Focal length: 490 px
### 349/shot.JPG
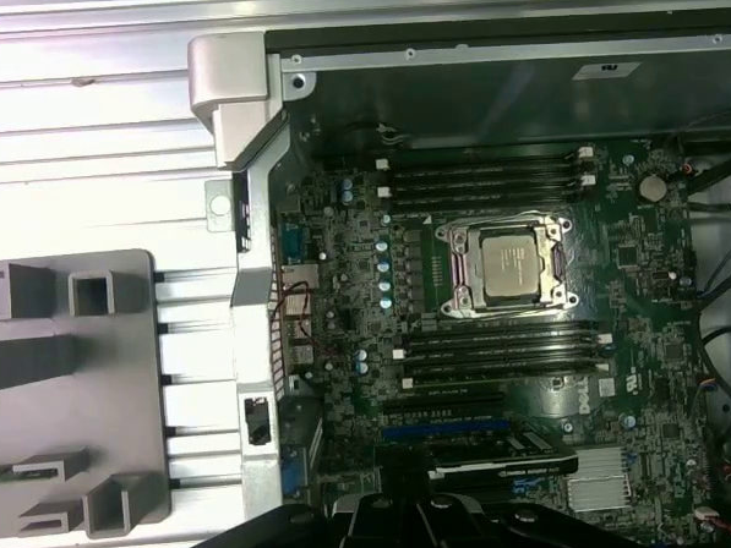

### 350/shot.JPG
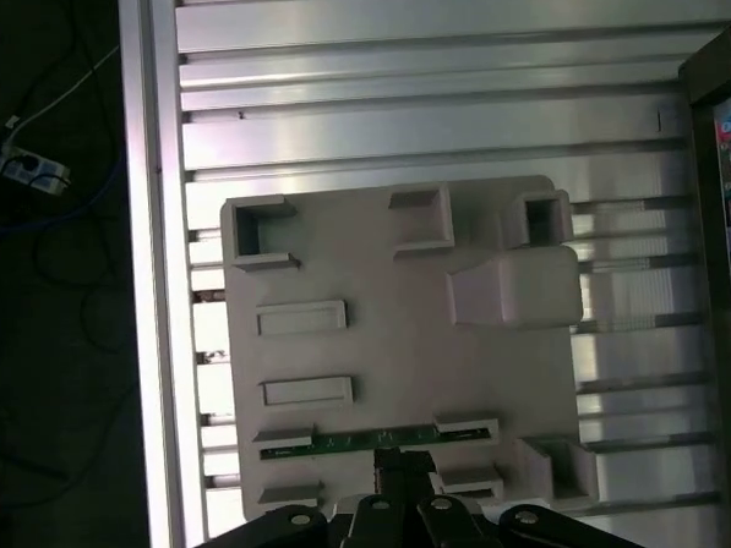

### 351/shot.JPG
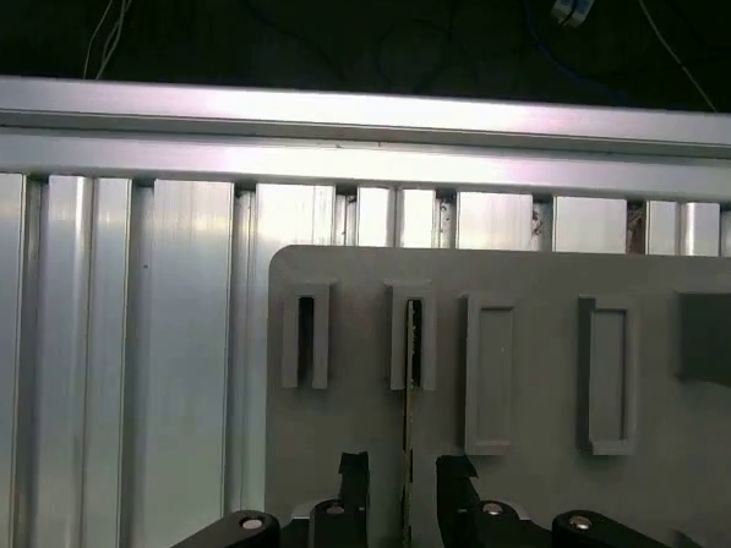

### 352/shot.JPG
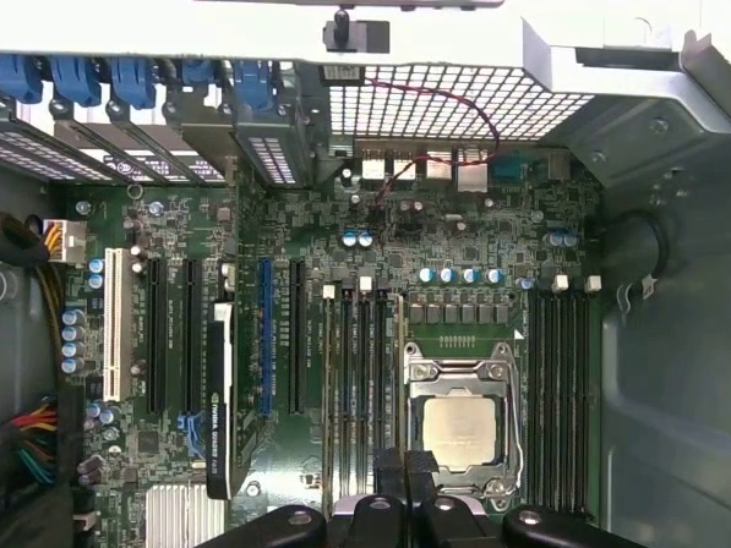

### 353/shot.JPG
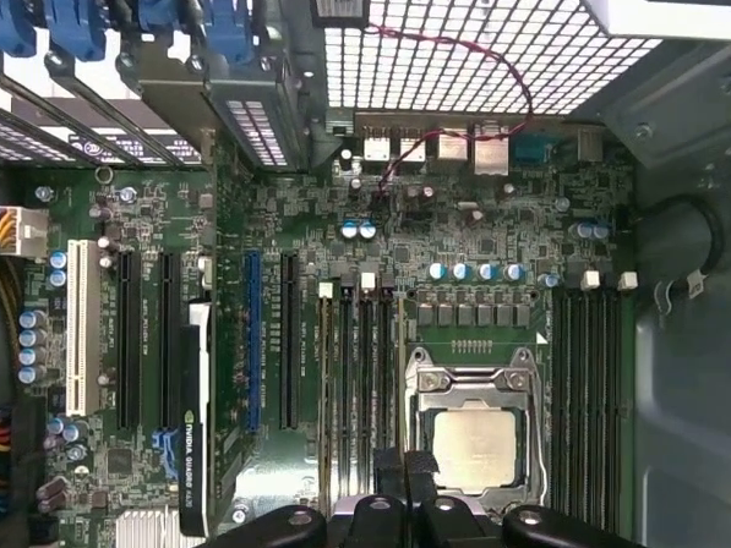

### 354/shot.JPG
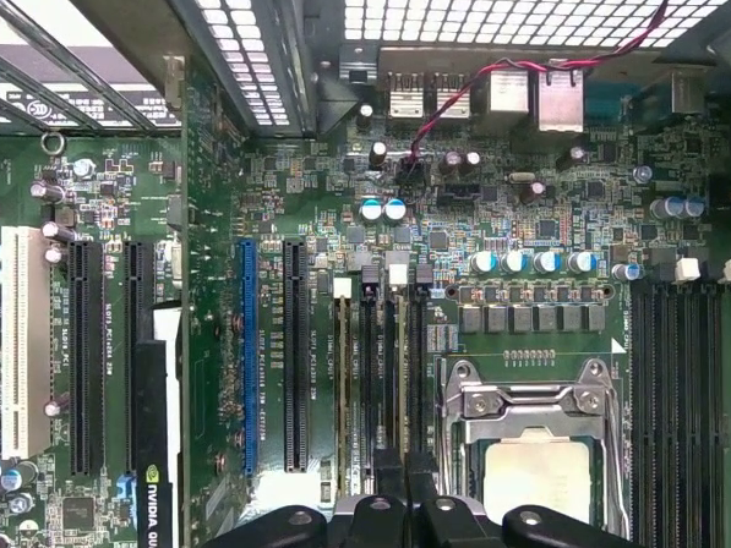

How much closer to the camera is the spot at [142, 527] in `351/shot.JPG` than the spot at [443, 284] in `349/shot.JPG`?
172 millimeters

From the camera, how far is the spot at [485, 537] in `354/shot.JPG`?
95 millimeters

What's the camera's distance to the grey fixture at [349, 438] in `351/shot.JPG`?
182 millimeters

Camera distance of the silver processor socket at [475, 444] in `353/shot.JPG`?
248 millimeters

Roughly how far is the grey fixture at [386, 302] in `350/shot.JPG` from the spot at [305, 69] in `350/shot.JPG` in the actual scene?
165 millimeters

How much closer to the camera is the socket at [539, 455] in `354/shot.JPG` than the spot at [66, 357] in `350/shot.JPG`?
923 millimeters

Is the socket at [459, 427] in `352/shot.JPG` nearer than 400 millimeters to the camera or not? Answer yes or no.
yes

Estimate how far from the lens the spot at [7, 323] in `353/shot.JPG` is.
241 millimeters

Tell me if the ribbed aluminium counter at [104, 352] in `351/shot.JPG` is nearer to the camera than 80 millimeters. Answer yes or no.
no

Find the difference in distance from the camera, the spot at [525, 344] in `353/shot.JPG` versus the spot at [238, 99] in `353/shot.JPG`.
101 millimeters

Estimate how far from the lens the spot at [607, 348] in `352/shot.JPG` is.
295 millimeters

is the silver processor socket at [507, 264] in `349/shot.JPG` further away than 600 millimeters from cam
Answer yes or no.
no

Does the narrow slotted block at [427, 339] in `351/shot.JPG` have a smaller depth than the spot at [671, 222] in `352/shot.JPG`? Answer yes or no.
yes

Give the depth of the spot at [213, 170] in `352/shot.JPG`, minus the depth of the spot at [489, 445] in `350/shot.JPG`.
-46 millimeters

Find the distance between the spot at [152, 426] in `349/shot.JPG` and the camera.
363 millimeters

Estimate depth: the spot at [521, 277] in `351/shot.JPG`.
186 millimeters

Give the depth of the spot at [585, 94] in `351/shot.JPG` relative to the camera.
1044 millimeters

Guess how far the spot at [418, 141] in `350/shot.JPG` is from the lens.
323 millimeters

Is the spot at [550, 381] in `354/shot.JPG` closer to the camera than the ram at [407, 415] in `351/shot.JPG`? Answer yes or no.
no

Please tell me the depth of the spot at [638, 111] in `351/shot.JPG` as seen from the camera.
198 millimeters

